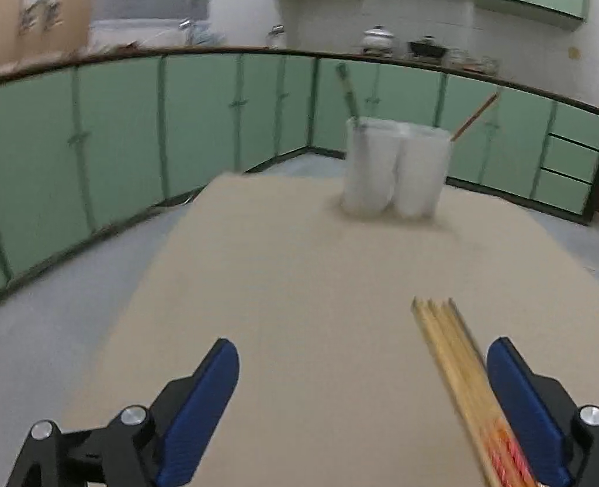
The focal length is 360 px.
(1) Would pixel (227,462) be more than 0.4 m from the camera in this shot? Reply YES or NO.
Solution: NO
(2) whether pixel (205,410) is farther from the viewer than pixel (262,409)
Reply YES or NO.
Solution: NO
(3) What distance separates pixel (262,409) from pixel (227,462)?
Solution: 0.047 m
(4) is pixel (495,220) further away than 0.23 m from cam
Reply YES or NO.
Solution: YES
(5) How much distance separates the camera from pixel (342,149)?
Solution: 2.595 m
